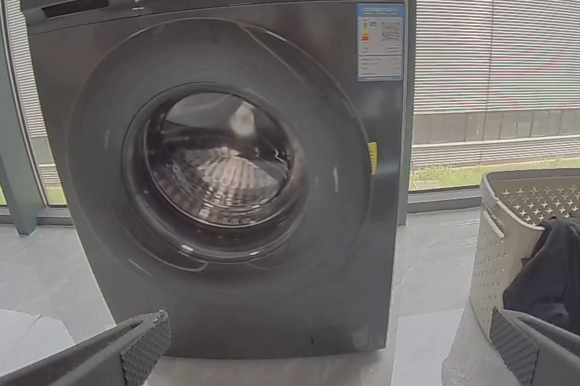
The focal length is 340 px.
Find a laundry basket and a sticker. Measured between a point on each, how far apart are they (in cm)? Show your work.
Laundry basket: at (519, 198), depth ≈ 77.5 cm
Sticker: at (378, 18), depth ≈ 45.8 cm
Difference across the image ≈ 51.4 cm
Depth difference = 77.5 − 45.8 = 31.7 cm
Straight-line distance = √(difference across the image² + depth difference²) = √(51.4² + 31.7²) = 60.4 cm
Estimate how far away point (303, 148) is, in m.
0.492
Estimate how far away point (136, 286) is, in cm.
58.8
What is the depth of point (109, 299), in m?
0.600
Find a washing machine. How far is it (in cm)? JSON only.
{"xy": [219, 68], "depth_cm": 44.0}
